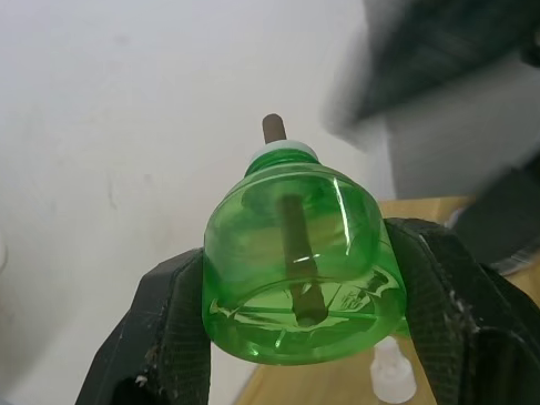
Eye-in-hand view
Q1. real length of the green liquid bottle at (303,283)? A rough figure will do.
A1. 2in

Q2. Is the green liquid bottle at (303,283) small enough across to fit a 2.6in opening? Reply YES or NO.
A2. YES

